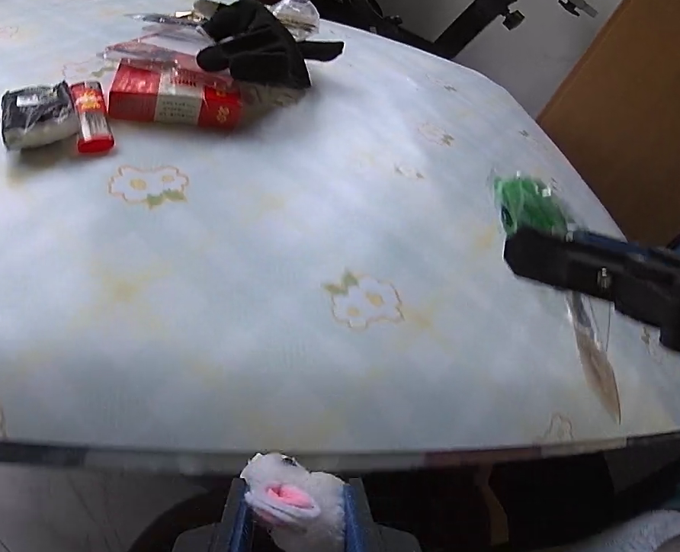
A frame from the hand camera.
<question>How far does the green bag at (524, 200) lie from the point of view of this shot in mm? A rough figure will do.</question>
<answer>158</answer>
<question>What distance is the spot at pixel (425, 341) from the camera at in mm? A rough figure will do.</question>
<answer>246</answer>
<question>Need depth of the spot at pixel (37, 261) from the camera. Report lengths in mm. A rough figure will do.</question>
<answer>188</answer>
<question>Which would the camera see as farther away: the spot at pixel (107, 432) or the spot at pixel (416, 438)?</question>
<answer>spot at pixel (416, 438)</answer>
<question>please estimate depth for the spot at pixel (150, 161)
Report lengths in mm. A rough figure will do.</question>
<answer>259</answer>
